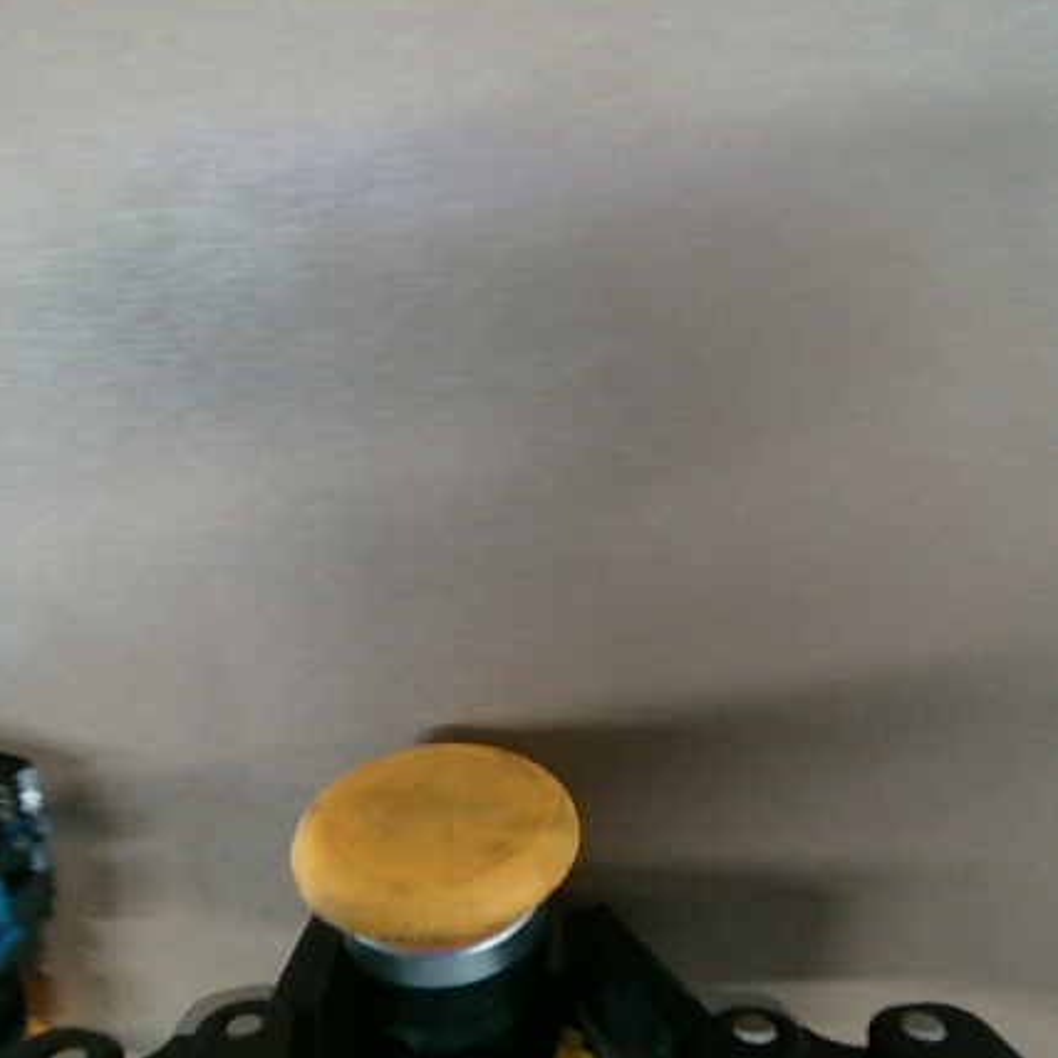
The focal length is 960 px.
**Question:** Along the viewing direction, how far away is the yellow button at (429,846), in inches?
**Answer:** 4.7 inches

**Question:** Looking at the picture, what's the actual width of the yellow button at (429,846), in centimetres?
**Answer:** 3.6 centimetres

